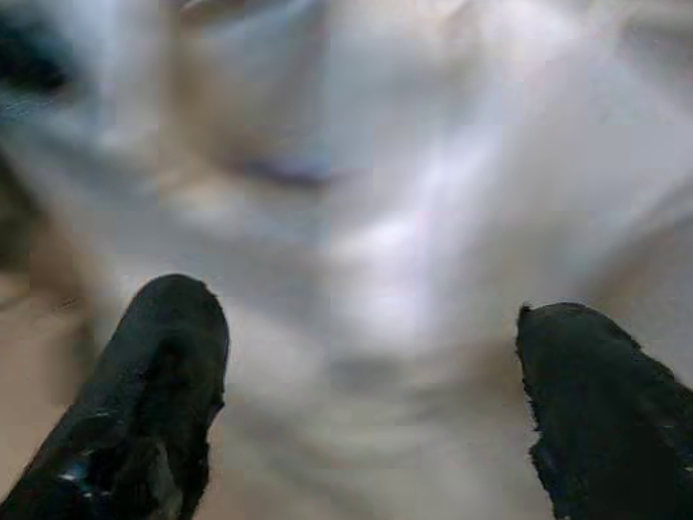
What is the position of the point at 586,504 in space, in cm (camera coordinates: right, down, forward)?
(3.2, 3.2, 7.1)

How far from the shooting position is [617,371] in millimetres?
76

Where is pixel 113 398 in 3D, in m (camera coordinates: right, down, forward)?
(-0.028, 0.017, 0.063)

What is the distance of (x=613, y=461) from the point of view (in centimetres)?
6.8

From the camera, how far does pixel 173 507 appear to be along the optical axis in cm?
6.2

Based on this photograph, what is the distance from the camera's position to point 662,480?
0.062m

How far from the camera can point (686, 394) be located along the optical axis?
0.234 ft

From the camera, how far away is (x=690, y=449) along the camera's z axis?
0.062 metres

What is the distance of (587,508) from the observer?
0.071 m

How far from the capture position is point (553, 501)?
8.1cm

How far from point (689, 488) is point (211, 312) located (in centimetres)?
7.2

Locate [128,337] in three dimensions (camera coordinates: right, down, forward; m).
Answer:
(-0.030, 0.011, 0.073)

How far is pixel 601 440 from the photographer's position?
7.1 cm
